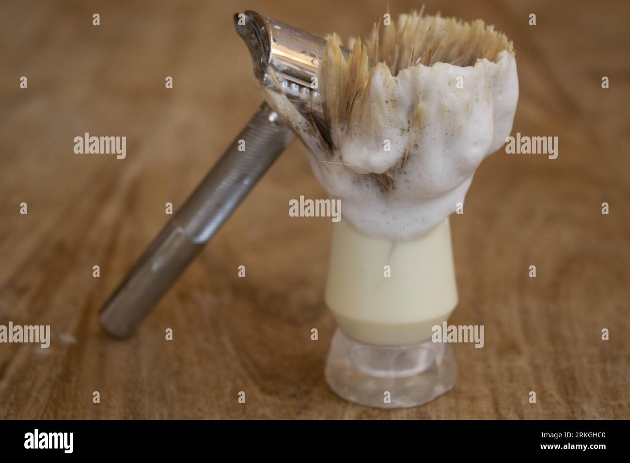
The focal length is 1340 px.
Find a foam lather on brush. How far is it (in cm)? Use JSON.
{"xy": [409, 119], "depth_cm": 30.8}
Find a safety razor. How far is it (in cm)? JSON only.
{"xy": [229, 174], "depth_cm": 34.9}
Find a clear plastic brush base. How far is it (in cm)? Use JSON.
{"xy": [390, 372], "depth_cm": 33.9}
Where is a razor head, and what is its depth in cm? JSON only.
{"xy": [283, 55], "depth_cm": 32.0}
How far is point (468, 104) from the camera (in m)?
0.30
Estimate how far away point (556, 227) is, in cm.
45.0
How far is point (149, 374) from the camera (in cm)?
35.8
